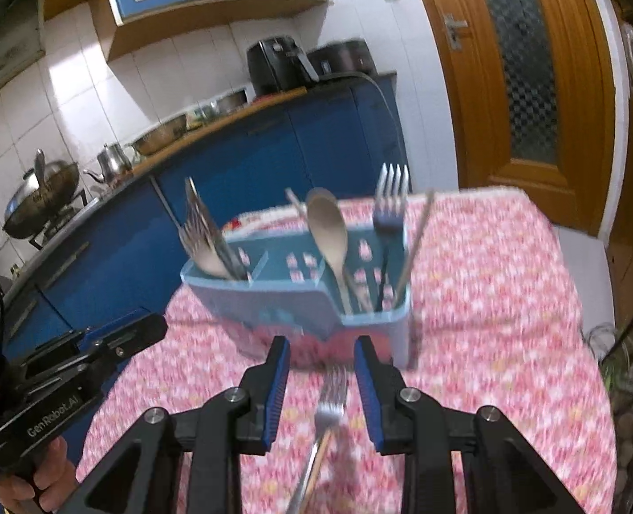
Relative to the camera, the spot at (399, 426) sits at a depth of 6.7 cm.
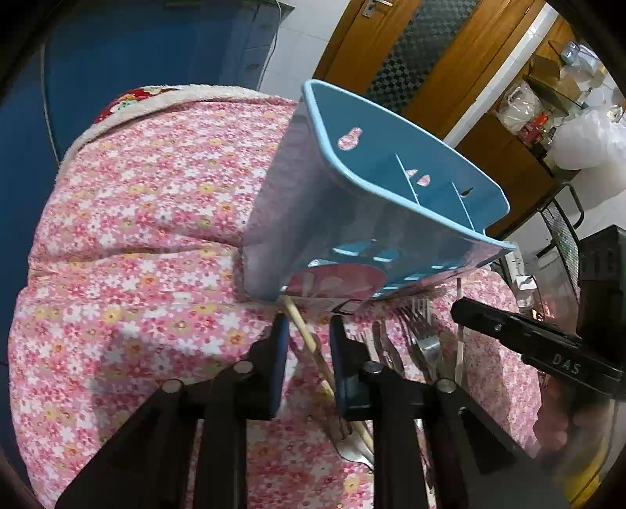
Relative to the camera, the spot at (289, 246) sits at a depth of 9.5 cm.
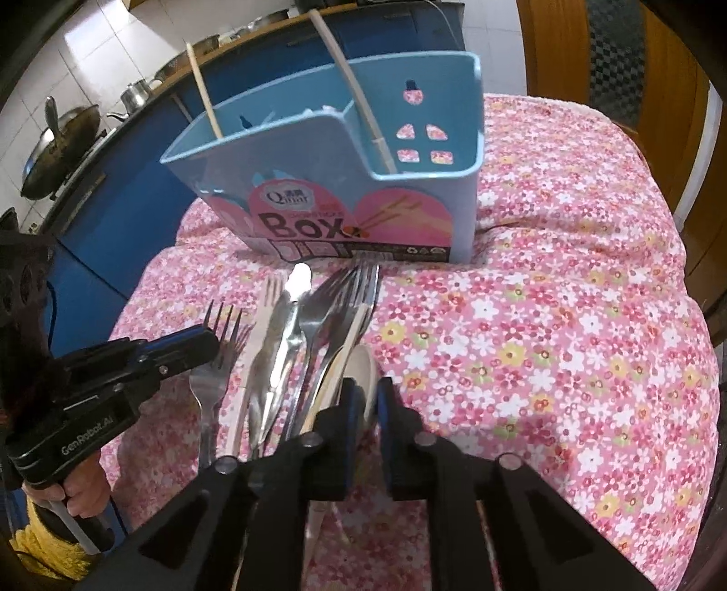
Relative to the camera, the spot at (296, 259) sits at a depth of 19.6 cm.
